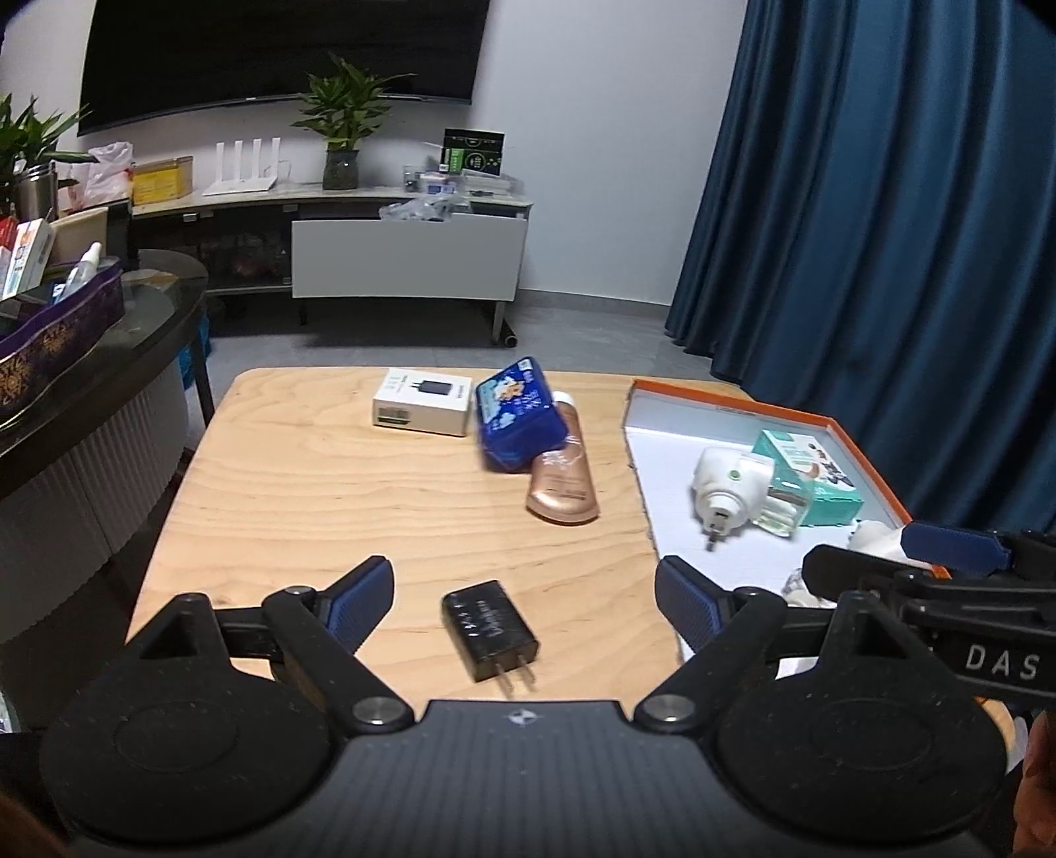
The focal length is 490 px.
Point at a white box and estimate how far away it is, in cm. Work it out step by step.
Pixel: (423, 399)
Endpoints: (375, 394), (470, 407)
Size in the image = √((470 - 375)² + (407 - 394)²) = 96 px
Real size ≈ 7.8 cm
Depth = focal length × real size / size in the image = 490 × 7.8 / 96 = 39.8 cm
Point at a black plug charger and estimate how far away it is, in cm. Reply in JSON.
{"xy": [492, 630], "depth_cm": 22.7}
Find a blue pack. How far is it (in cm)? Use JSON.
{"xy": [519, 416], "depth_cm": 34.8}
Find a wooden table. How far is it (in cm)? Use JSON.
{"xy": [317, 501], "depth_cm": 30.5}
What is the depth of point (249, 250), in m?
1.142
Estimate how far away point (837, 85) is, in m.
0.905
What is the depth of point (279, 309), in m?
1.459
